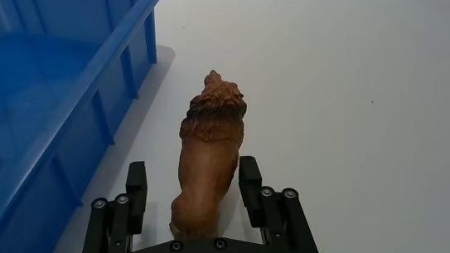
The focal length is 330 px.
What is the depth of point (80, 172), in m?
0.190
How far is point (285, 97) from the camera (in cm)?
26.5
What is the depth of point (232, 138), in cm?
16.5
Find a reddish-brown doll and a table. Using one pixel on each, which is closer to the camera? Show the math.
Reddish-brown doll: pixel (210, 128), depth ≈ 16.4 cm
Table: pixel (317, 29), depth ≈ 33.7 cm
Compare the depths: 16.4 < 33.7
Answer: reddish-brown doll
